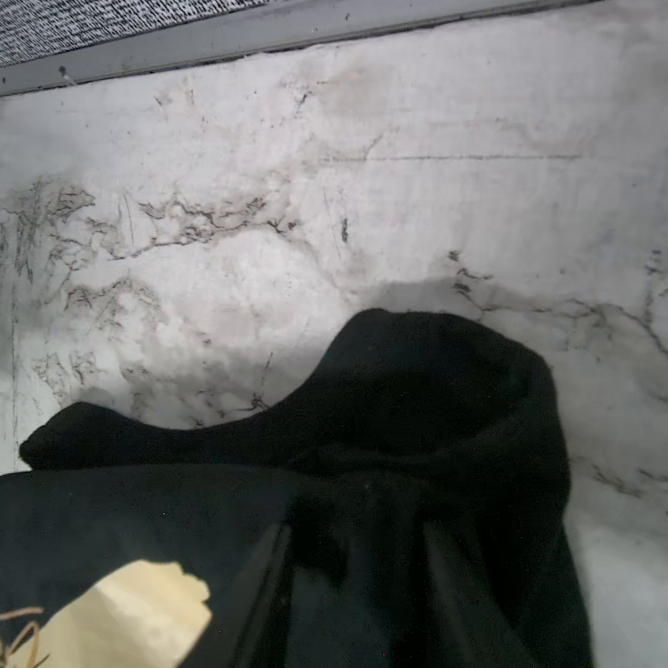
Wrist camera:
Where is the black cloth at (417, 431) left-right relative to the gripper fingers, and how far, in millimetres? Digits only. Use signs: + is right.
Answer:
17
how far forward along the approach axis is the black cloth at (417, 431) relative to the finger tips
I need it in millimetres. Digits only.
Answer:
31
